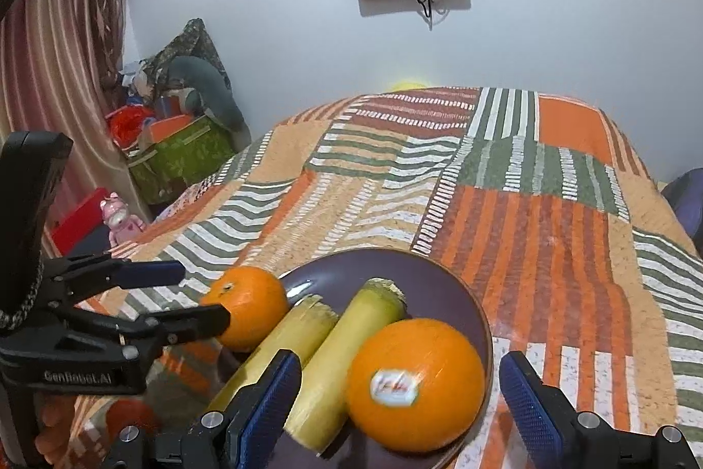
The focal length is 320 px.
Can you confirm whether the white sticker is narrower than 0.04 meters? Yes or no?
yes

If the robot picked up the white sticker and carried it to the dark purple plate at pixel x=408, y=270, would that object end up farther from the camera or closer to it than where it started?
farther

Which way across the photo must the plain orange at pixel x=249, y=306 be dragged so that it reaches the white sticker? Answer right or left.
right

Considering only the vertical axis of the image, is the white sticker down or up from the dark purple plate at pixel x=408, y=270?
down

